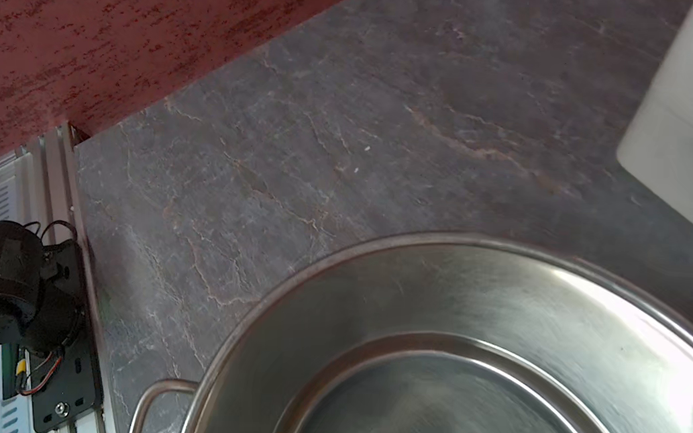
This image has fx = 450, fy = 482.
Please report the distance between the lens and the surface at (624, 51). Give it in cm.
about 53.6 cm
Which has the lower depth value, the surface at (49, 298) or the surface at (111, 166)?
the surface at (49, 298)
Distance of the surface at (56, 195) from the lens (cm)?
about 53.5 cm
Does the surface at (459, 77) lie beyond 30 cm of the camera?
yes
How far away does the surface at (153, 44) sit from the point where this was shot (cm)?
about 60.0 cm
What's the length of the vector from the surface at (153, 44) to the surface at (60, 76) (cm)?
about 13.4 cm
What is the depth value of the surface at (60, 76) (cm)?
about 55.7 cm
Find the distance between the surface at (111, 166) and the surface at (459, 77). Give it in cm.
about 43.7 cm
